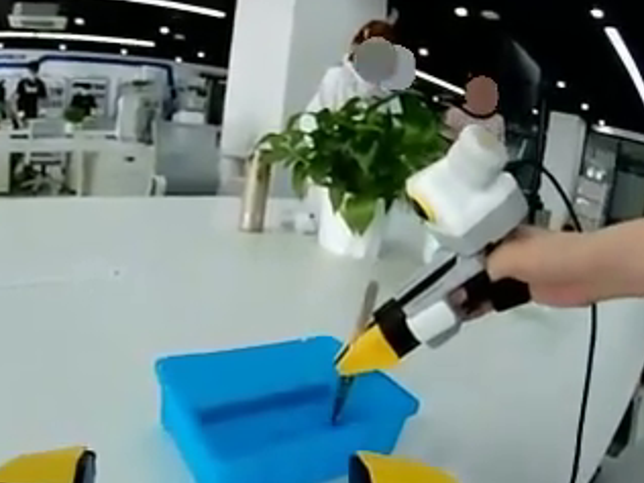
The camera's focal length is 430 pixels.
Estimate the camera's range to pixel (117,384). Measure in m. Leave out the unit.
0.33

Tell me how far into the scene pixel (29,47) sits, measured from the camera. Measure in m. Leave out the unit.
3.69

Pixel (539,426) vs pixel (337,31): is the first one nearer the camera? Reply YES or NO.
YES.

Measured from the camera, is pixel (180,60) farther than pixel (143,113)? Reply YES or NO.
YES.

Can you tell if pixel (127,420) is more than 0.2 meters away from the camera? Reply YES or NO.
YES.

